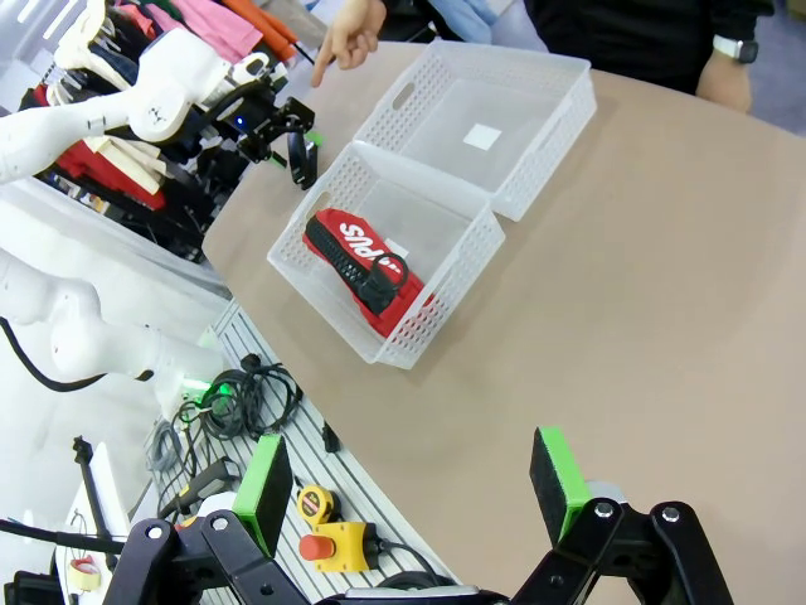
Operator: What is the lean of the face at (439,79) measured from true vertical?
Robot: 8 degrees.
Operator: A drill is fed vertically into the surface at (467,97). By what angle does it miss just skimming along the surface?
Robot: 89 degrees.
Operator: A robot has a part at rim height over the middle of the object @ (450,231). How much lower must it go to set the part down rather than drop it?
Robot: 0.07 m.
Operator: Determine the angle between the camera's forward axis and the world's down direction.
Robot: 41 degrees.
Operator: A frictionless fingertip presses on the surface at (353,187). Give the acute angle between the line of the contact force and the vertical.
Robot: 80 degrees.
